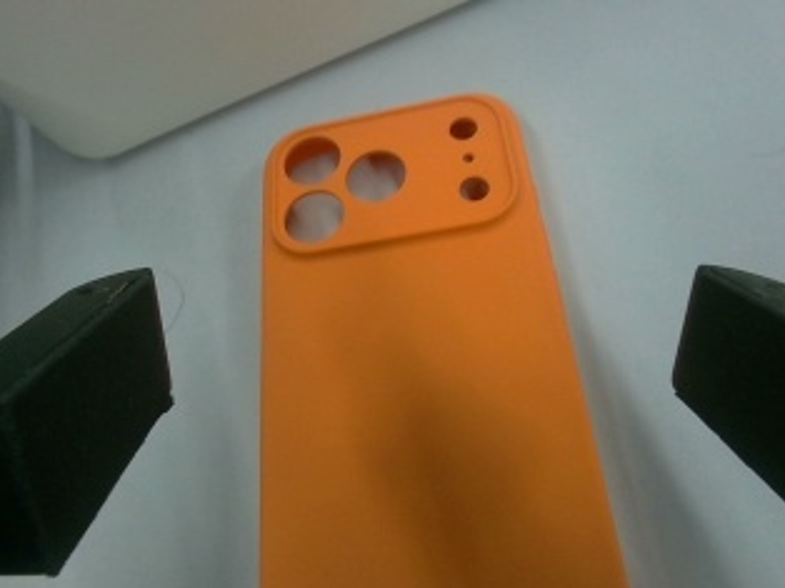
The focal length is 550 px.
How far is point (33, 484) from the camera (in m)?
0.059
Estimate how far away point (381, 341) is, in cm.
13.2
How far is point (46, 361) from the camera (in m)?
0.062
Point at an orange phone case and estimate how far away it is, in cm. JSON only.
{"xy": [436, 494], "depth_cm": 11.5}
